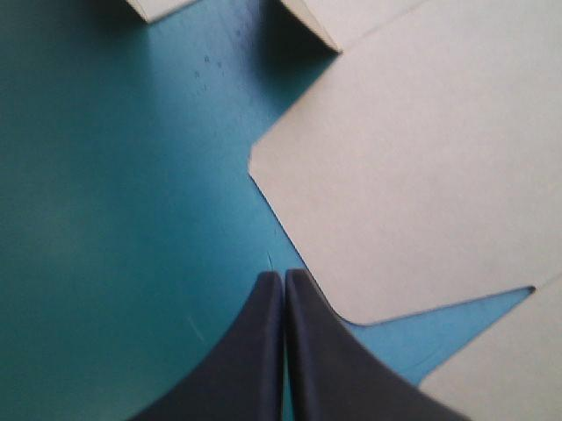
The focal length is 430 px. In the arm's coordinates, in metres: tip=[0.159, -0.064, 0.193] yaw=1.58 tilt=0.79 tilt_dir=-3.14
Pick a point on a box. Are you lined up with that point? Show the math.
Box: pixel (413, 175)
Where the gripper would land if it went straight down: (281, 343)
Offset right in the image: about 0.082 m
Offset up in the image: about 0.094 m
Image right, in the arm's axes = (cos(yaw), sin(yaw)) = (cos(1.58), sin(1.58)) = (-0.009, 1.000)
Image up, in the arm's axes = (-sin(yaw), cos(yaw)) = (-1.000, -0.009)
Move = offset right * image right + offset up * image up = 0.082 * (-0.009, 1.000) + 0.094 * (-1.000, -0.009) = (-0.095, 0.081) m
Goal = tip + move = (0.159, -0.064) + (-0.095, 0.081) = (0.064, 0.017) m
Length of the move = sqrt((-0.095)^2 + 0.081^2) = 0.125 m
Lined up (within 0.02 m)? 0.125 >= 0.02, so no
